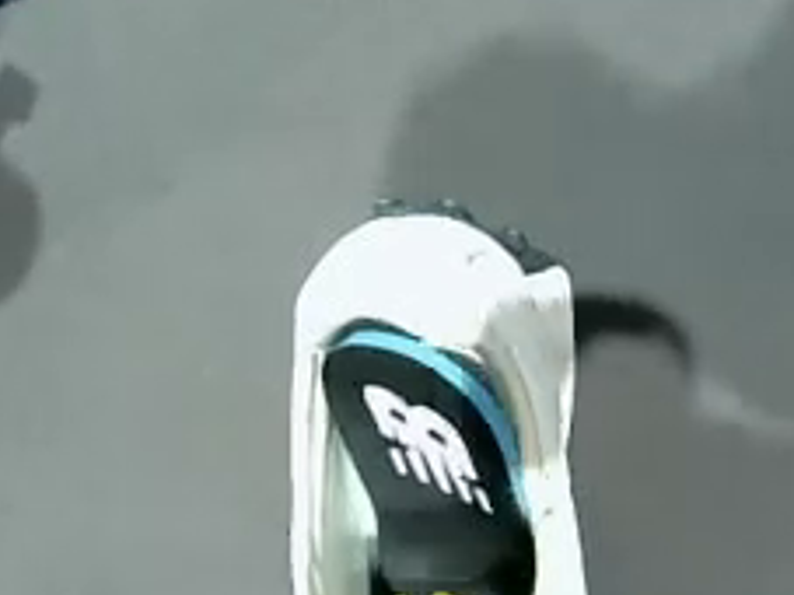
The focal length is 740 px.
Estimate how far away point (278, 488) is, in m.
0.309
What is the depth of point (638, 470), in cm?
28.2
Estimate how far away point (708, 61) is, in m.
0.270
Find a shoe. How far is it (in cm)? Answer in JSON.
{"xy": [431, 383], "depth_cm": 17.8}
